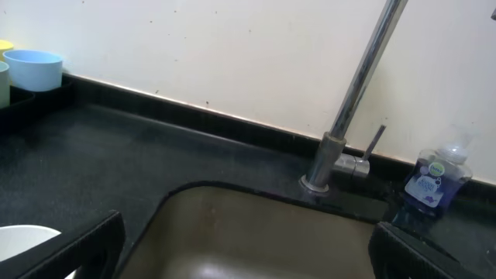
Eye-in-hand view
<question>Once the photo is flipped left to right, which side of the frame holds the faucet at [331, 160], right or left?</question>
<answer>left</answer>
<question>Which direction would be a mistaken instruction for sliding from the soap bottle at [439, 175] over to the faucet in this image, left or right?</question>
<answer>right</answer>
